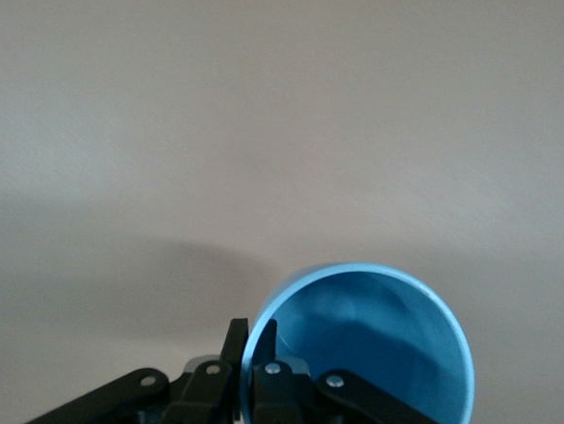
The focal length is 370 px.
Estimate the camera's range to the blue cup at 378,351. In cm, please.
Answer: About 18.1 centimeters
